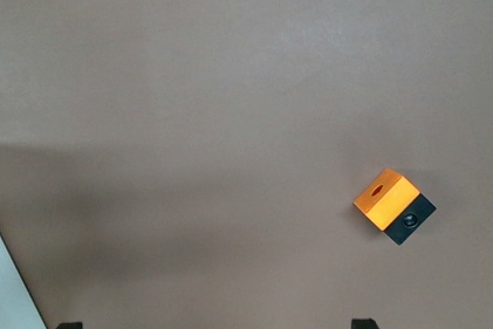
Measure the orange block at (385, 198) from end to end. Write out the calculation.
True size ≈ 7.1 cm
Edge pixels: (367, 217), (406, 178)
Size in the image = sqrt((406 - 367)^2 + (217 - 178)^2) = 55 px
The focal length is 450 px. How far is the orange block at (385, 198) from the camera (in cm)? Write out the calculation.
Depth = focal length * true size / size in the image = 450 * 7.1 / 55 = 58.1 cm
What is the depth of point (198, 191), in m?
0.67
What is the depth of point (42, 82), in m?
0.65
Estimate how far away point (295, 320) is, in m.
0.70
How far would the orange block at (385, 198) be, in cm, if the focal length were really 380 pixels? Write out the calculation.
Depth = focal length * true size / size in the image = 380 * 7.1 / 55 = 49.1 cm
